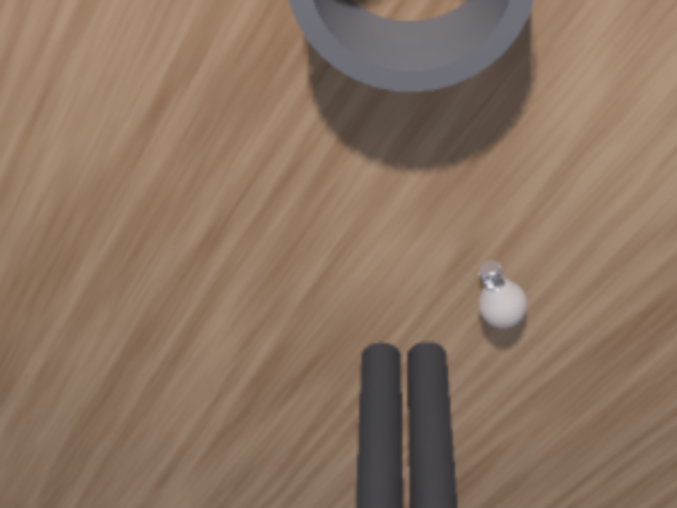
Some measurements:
[INFO] distant one of the surface at (399, 88), the bulb at (499, 296): the bulb at (499, 296)
[INFO] camera range to the surface at (408, 268): 471 mm
[INFO] camera depth of the surface at (341, 138): 422 mm
[INFO] the surface at (101, 481) camera depth: 598 mm
[INFO] the surface at (170, 321)/the surface at (424, 58) farther from lens: the surface at (170, 321)
